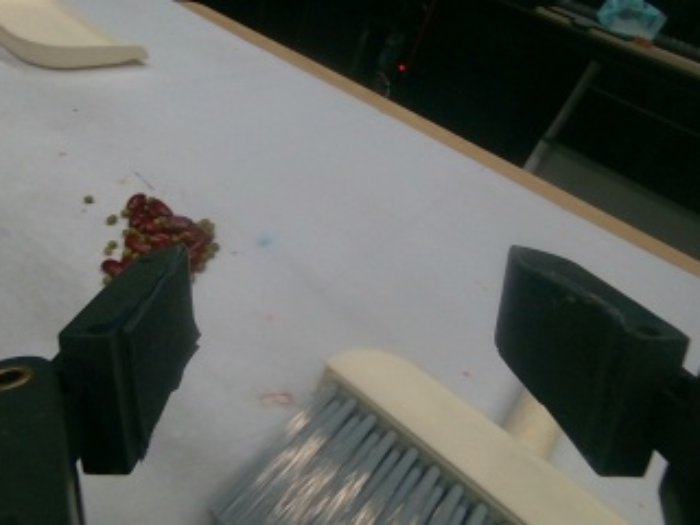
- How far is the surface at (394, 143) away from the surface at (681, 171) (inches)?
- 54.9 in
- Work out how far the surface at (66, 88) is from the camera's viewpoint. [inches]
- 13.4 in
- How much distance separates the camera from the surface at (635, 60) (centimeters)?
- 99.6 cm
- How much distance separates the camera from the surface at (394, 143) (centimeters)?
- 44.4 cm
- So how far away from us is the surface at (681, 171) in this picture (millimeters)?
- 1475 mm
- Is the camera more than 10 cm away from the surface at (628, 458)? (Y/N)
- N
